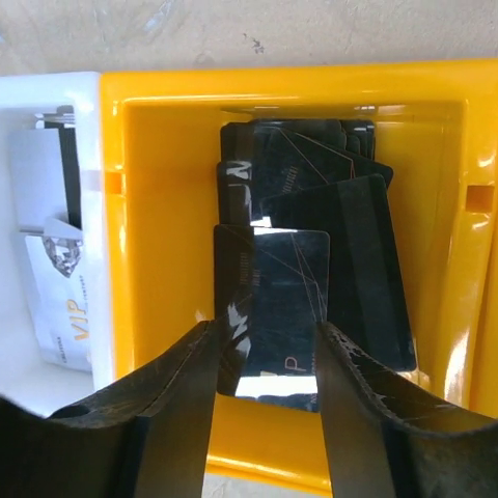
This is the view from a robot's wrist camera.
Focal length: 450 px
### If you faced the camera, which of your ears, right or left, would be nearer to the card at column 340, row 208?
left

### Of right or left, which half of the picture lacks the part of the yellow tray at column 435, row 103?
left

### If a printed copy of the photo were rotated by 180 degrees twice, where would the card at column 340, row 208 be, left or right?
right

